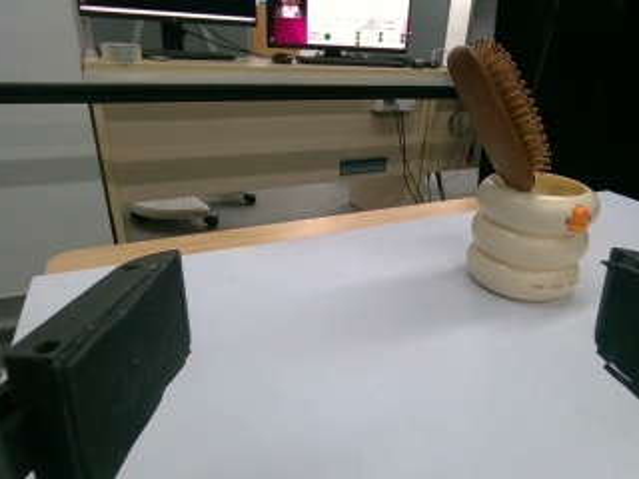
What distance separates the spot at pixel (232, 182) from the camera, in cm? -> 154.2 centimeters
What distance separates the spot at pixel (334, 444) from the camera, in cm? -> 24.1 centimeters
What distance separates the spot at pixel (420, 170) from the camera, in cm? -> 182.0 centimeters
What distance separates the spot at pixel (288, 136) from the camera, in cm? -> 154.1 centimeters
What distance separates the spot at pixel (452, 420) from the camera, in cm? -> 25.6 centimeters
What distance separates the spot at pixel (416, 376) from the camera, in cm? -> 29.2 centimeters
